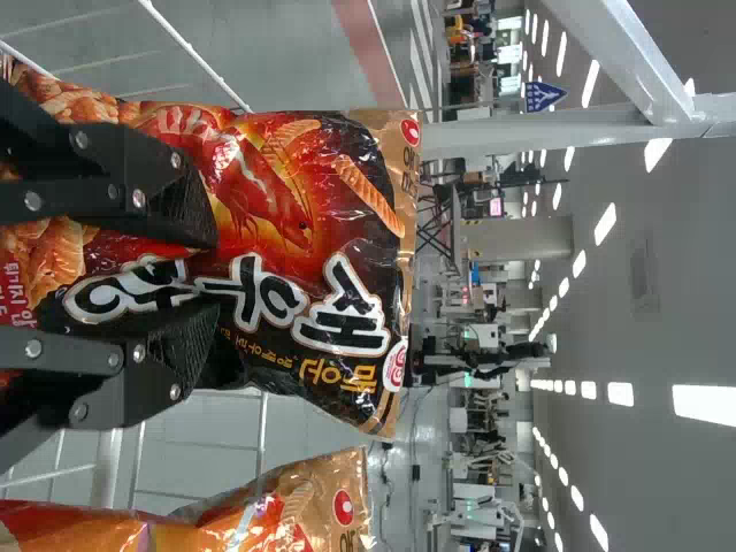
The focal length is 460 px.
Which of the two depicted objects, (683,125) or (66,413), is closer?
(66,413)

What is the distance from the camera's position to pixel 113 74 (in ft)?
0.683

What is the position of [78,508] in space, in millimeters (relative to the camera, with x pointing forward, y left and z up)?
(175, 114, -92)

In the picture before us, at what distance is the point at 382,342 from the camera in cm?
13.0

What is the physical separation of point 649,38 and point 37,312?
9.23 inches

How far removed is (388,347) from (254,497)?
113mm

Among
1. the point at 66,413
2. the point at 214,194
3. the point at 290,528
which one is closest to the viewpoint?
the point at 66,413

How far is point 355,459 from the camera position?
0.755ft

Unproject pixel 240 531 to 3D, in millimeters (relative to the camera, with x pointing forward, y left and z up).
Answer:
(181, 53, -105)

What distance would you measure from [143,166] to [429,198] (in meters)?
4.680

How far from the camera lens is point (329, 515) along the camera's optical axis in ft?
0.678

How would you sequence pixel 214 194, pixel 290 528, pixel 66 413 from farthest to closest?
pixel 290 528, pixel 214 194, pixel 66 413

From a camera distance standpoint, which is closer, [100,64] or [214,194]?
[214,194]

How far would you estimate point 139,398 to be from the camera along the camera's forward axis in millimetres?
120

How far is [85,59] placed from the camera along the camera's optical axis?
20.0 cm

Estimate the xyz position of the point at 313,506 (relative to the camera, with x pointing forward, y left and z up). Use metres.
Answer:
(0.203, 0.027, -0.105)

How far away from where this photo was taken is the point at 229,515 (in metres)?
0.183

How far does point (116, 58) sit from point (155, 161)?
0.364 feet

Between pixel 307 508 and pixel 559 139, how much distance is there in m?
0.213

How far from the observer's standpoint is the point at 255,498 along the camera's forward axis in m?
0.192

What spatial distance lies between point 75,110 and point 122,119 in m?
0.013

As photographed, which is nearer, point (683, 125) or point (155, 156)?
point (155, 156)

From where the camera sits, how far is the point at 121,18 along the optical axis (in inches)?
6.91
